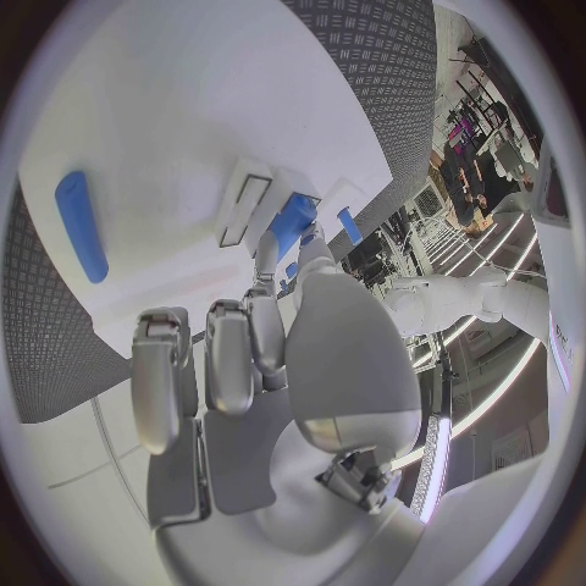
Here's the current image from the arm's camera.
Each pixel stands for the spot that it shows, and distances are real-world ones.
[INFO] the spot at <195, 249> ↔ the spot at <255, 109> distance: 4 inches
[INFO] direct distance the spot at <338, 166>–the spot at <184, 222>: 5 inches
[INFO] measured depth of the spot at <184, 222>: 4 inches
